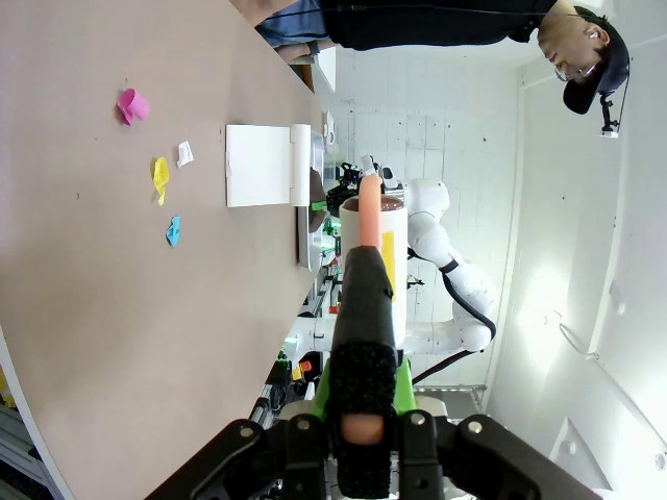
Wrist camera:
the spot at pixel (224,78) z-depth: 0.40m
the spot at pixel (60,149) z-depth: 0.17m
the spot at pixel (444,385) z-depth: 4.58m
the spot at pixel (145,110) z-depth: 0.24m
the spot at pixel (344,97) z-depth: 3.74m
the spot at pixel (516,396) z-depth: 3.51m
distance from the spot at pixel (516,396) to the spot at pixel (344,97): 3.65m
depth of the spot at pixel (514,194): 3.72m
